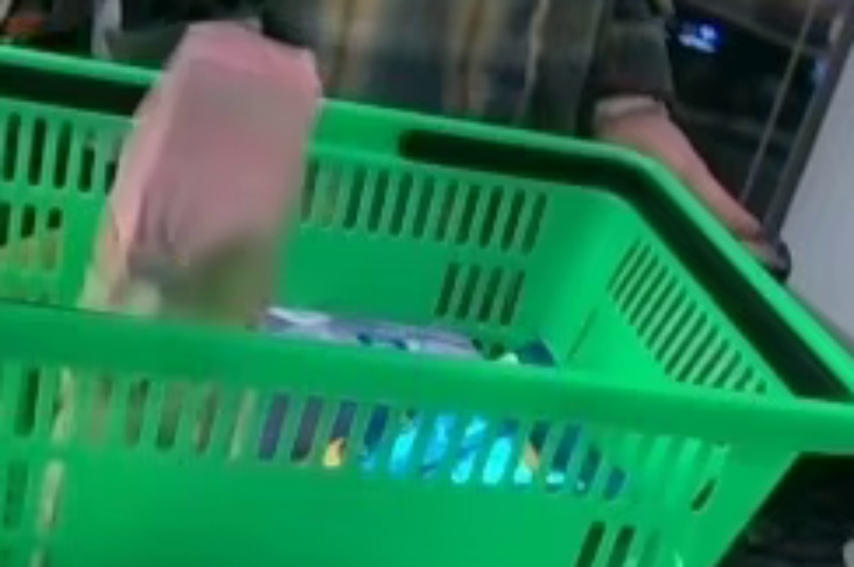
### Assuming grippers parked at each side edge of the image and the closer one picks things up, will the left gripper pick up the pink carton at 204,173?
yes

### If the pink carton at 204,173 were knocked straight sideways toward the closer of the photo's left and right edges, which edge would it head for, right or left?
left

